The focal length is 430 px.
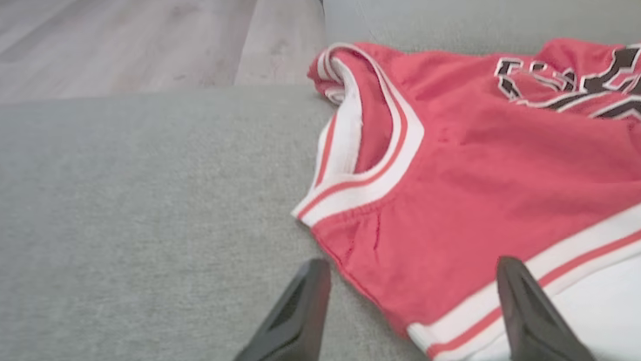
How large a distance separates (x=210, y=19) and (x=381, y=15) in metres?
1.278

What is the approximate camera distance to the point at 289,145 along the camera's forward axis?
9.64 inches

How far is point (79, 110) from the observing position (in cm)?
31.3

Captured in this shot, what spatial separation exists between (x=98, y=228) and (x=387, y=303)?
0.131m

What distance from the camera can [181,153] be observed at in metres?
0.246

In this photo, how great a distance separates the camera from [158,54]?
1461 mm

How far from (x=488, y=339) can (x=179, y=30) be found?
1.705 m

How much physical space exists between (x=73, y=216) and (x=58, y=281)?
0.040 meters

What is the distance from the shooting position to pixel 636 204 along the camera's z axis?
0.150 meters

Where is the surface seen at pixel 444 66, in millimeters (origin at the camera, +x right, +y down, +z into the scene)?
(84, -77, 290)

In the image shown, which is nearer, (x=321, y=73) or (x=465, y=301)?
(x=465, y=301)

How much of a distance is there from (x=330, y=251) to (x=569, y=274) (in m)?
0.090

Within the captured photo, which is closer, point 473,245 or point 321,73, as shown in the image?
point 473,245

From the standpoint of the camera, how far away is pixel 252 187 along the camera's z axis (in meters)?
0.213

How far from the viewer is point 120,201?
8.36 inches

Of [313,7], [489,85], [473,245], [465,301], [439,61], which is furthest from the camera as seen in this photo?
[313,7]

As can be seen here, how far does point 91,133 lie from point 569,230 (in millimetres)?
263

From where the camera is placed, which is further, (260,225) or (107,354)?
(260,225)

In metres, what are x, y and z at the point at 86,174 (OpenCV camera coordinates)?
(-0.113, -0.001, 0.237)

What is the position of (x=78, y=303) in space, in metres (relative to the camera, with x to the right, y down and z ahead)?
(-0.084, 0.044, 0.165)

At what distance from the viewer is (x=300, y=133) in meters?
0.258

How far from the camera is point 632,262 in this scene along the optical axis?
137 mm

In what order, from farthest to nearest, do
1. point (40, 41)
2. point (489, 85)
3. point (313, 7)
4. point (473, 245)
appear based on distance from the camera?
point (313, 7) > point (40, 41) > point (489, 85) > point (473, 245)
